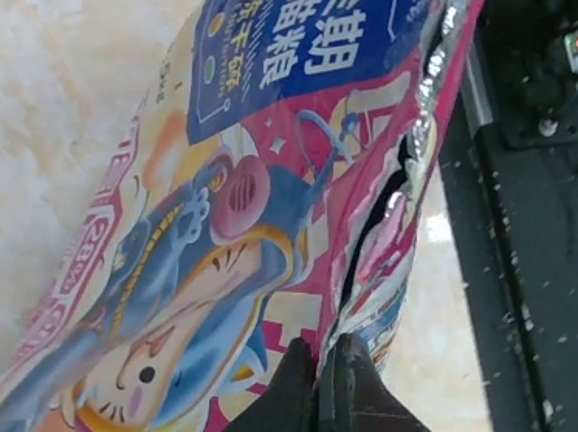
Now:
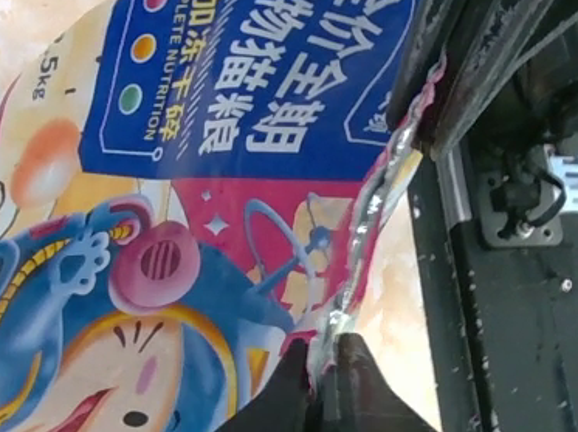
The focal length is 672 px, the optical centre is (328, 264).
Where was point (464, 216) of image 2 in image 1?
[485, 119]
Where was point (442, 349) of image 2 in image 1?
[470, 249]
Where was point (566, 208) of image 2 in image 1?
out of view
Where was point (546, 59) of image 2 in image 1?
out of view
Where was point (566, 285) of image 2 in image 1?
out of view
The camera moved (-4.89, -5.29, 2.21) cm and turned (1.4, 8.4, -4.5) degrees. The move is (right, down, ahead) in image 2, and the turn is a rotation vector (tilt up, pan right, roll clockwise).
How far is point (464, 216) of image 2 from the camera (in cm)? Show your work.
Match in image 1: (485, 119)
Lens distortion: small
Without the rotation = (485, 119) rotated by (-1.4, -8.4, 4.5) degrees = (393, 148)
Parallax in x = 393 - 464 = -71 px
Pixels from centre = 393 - 328 = 65 px
Depth = (focal length × move right - pixels from centre × move ahead) / parallax = (672 × (-4.89) - 65 × 2.21) / (-71) = (-3286.08 - 143.65) / (-71) = -3429.73 / (-71) = 48.3 cm
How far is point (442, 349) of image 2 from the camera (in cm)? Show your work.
Match in image 1: (470, 249)
Lens distortion: small
Without the rotation = (470, 249) rotated by (-1.4, -8.4, 4.5) degrees = (370, 273)
Parallax in y = 273 - 349 = -76 px
Pixels from centre = 273 - 264 = 9 px
Depth = (focal length × move down - pixels from centre × move ahead) / parallax = (672 × (-5.29) - 9 × 2.21) / (-76) = (-3554.88 - 19.89) / (-76) = -3574.77 / (-76) = 47.0 cm
